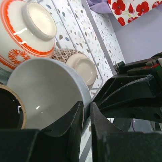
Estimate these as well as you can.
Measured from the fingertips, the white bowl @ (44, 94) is 64 mm away.
